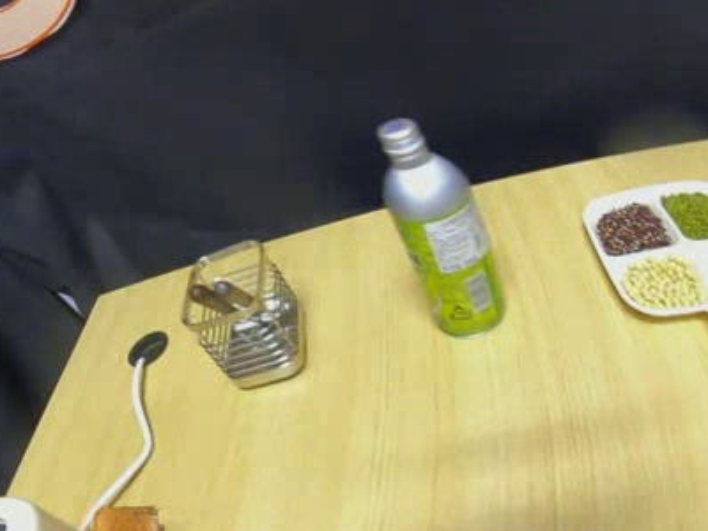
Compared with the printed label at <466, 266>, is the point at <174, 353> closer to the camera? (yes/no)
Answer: No.
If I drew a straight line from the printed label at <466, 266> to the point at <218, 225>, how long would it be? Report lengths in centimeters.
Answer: 52.9
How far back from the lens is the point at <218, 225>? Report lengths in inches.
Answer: 33.9
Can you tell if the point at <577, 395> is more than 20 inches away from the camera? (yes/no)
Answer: No.
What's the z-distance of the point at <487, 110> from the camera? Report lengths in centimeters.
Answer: 62.7
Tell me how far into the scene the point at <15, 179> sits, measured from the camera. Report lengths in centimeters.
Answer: 84.9
